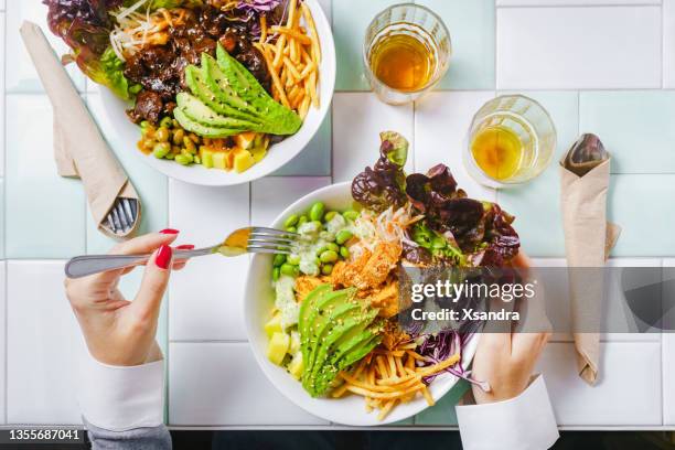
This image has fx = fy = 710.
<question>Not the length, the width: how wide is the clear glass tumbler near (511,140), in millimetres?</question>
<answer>I'd put it at 74 millimetres.</answer>
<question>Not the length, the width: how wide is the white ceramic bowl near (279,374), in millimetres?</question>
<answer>I'd put it at 181 millimetres.</answer>
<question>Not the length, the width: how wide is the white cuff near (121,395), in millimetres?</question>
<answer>I'd put it at 71 millimetres.</answer>
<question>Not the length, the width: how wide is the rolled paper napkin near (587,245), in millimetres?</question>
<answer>I'd put it at 42 millimetres.</answer>
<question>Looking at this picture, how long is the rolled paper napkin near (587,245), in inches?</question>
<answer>around 8.4 inches</answer>
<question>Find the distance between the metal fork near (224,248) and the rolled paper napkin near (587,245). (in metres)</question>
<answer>Roughly 0.310 metres in a straight line.</answer>
